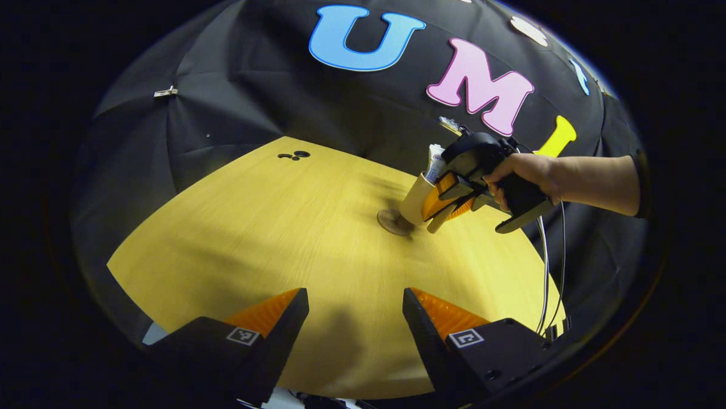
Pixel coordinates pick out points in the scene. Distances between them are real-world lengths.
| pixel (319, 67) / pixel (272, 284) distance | 66 cm |
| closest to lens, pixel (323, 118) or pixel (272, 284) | Pixel (272, 284) |
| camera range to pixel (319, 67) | 45 cm |
